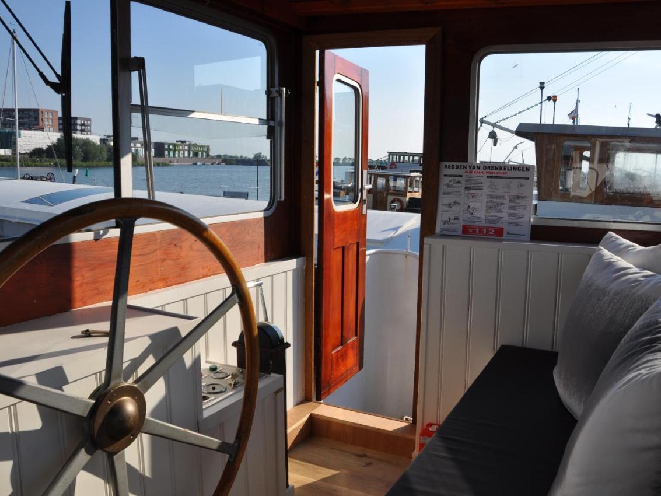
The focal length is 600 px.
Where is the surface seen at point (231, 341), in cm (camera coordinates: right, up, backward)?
(-39, -36, -236)

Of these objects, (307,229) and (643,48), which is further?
(307,229)

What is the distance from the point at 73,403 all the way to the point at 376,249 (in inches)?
111

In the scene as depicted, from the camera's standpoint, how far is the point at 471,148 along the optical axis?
2584 millimetres

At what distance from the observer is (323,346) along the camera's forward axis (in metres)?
3.01

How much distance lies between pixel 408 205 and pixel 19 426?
12.3 feet

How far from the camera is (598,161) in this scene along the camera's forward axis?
7.91 ft

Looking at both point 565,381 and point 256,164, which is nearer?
point 565,381

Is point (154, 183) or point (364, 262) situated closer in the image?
point (154, 183)

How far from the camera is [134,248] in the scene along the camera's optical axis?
202 cm

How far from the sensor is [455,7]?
8.08 ft

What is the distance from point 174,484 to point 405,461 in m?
1.36

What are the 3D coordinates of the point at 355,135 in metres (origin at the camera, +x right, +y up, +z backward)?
(0.14, 0.64, -3.40)

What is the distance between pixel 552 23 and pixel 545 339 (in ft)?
4.11

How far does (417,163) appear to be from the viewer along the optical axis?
396cm

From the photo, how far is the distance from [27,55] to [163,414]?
103 centimetres

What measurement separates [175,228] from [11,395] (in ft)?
4.22

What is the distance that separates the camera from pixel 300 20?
2.72 metres

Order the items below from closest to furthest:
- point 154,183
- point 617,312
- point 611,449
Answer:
1. point 611,449
2. point 617,312
3. point 154,183

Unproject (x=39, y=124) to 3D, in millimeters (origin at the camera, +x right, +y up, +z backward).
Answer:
(-806, 344, -1697)

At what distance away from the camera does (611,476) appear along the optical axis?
85cm

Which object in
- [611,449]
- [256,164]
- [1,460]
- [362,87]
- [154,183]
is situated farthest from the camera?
[362,87]

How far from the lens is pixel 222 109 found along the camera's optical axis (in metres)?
2.42
